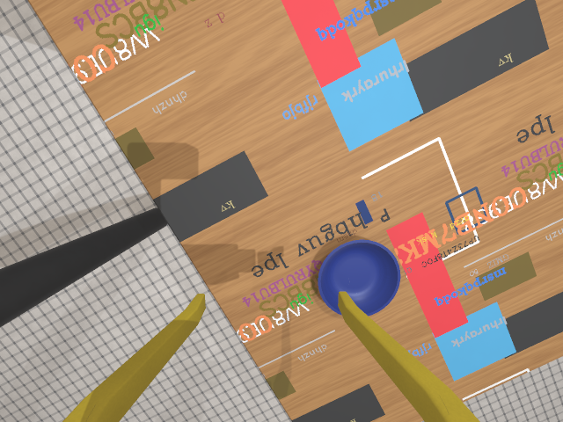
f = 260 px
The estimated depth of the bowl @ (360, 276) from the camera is 29.1 cm.
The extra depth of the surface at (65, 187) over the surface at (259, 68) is 81.8 cm.
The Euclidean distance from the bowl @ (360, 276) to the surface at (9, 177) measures 141.7 cm.
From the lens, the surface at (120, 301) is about 116.9 cm away.
